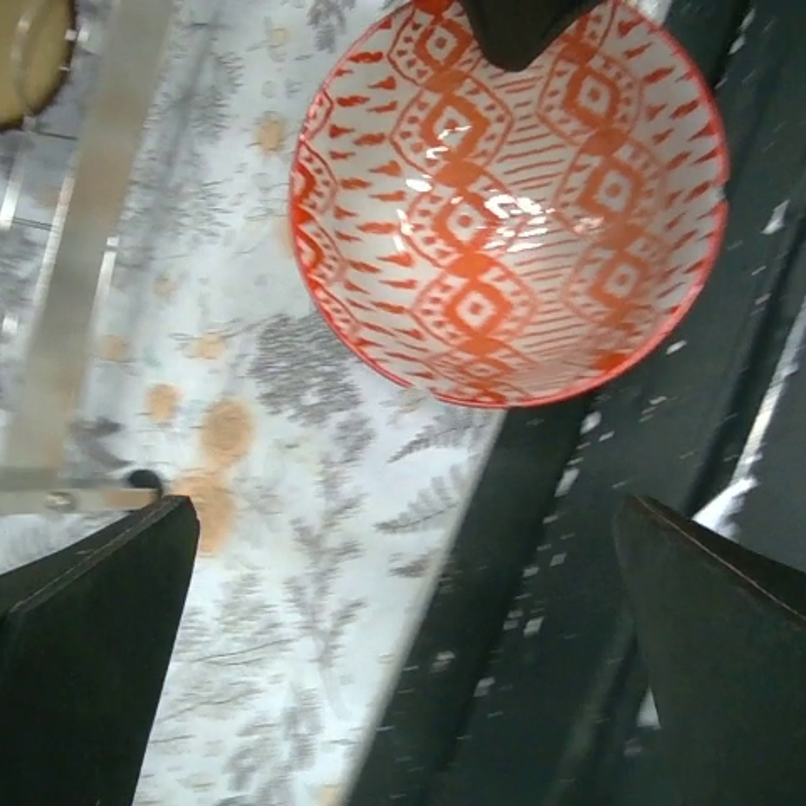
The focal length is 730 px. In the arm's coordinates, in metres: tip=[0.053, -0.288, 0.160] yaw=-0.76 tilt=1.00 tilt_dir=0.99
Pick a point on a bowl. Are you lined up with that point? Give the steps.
Bowl: at (512, 202)
Going straight down, the gripper lands at: (517, 494)
Error right in the picture ≈ 0.010 m
Error up in the picture ≈ 0.097 m
Picture right, in the arm's axes = (cos(yaw), sin(yaw)) = (cos(-0.76), sin(-0.76)) = (0.725, -0.689)
Picture up, in the arm's axes = (-sin(yaw), cos(yaw)) = (0.689, 0.725)
Move = error right × picture right + error up × picture up = 0.010 × (0.725, -0.689) + 0.097 × (0.689, 0.725) = (0.074, 0.063) m
Goal = tip + move = (0.053, -0.288) + (0.074, 0.063) = (0.127, -0.225) m
Distance to move = √(0.074² + 0.063²) = 0.097 m
Lined up (within 0.02 m)? 0.097 ≥ 0.02, so no
